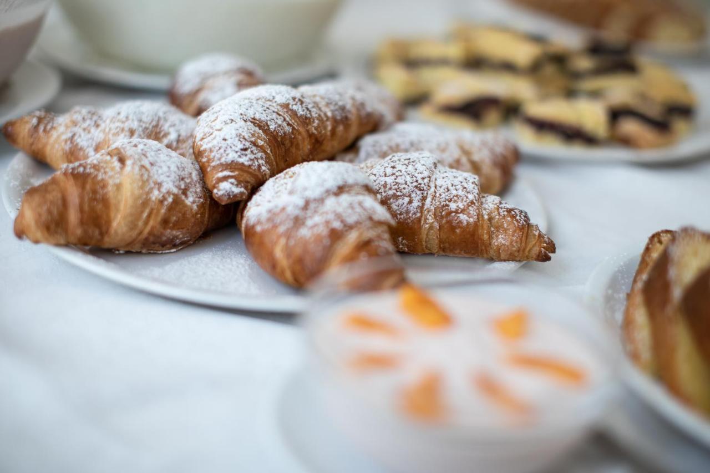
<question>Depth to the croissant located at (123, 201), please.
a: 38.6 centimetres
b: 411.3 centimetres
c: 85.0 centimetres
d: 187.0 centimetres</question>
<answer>a</answer>
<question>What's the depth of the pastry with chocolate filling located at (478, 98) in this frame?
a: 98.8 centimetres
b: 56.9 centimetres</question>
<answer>b</answer>
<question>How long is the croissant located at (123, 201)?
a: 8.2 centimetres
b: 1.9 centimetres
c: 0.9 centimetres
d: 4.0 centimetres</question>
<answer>a</answer>
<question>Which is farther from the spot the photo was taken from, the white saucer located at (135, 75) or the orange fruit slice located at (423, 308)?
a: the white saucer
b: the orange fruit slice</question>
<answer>a</answer>
